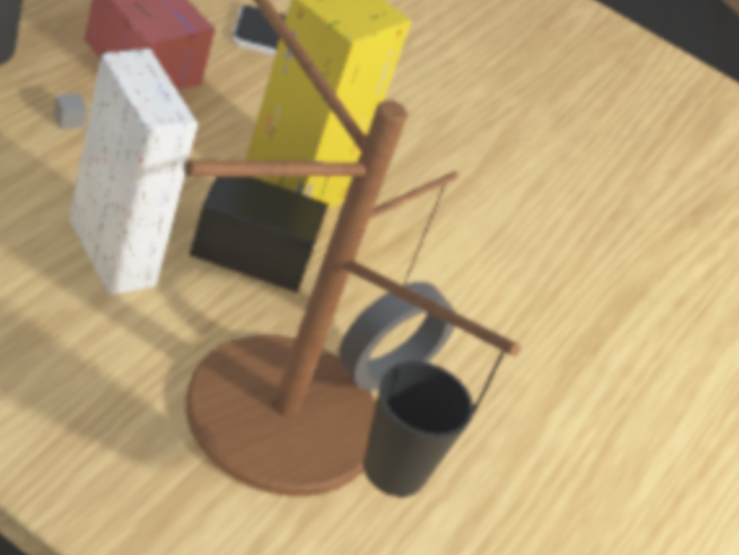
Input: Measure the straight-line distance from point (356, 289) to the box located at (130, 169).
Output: About 0.26 m.
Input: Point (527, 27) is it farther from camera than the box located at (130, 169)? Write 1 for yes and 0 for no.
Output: 1
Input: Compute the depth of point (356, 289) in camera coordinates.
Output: About 1.33 m.
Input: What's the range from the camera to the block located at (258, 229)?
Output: About 1.27 m.
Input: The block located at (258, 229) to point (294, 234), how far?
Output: About 0.03 m.
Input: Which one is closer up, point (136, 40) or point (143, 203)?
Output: Point (143, 203).
